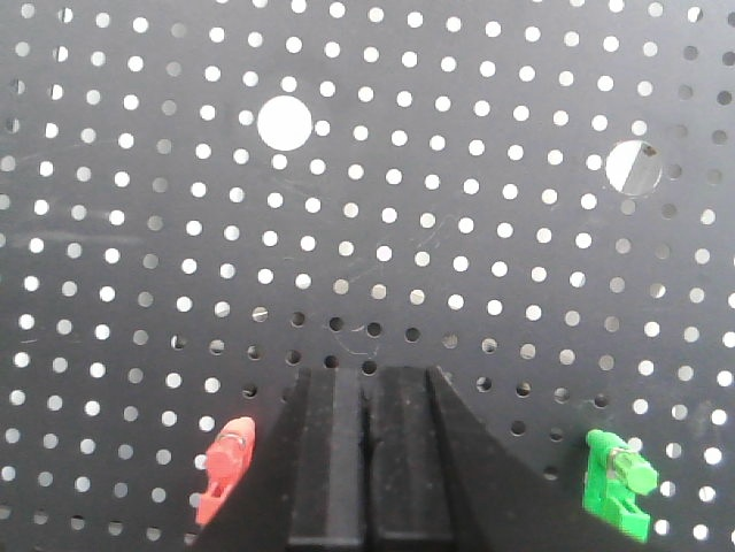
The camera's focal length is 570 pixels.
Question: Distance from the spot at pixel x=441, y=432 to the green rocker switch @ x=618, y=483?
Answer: I get 155 millimetres.

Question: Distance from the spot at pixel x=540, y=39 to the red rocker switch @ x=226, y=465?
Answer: I get 207 millimetres.

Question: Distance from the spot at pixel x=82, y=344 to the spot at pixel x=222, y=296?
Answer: I get 61 millimetres.

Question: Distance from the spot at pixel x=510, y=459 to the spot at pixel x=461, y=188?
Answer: I get 168 millimetres.

